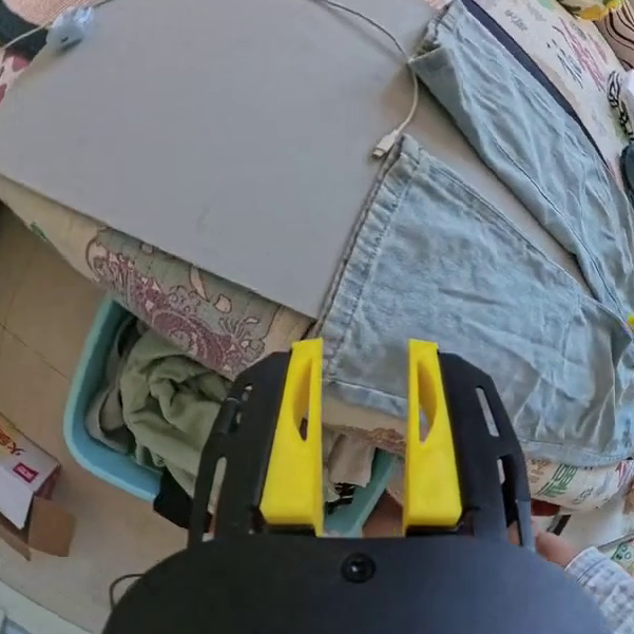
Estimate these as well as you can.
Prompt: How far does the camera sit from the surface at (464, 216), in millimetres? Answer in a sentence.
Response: In camera coordinates, the surface at (464, 216) has a depth of 270 millimetres.

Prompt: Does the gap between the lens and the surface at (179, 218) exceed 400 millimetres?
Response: No

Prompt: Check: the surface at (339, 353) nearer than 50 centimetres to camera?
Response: Yes

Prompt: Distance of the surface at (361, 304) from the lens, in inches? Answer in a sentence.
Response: From the viewpoint of this photo, the surface at (361, 304) is 10.0 inches away.

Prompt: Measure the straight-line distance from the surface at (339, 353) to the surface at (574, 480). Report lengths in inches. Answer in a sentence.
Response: From the surface at (339, 353) to the surface at (574, 480) it is 24.6 inches.

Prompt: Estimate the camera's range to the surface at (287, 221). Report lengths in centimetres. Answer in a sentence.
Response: The surface at (287, 221) sits 23.6 centimetres from the camera.

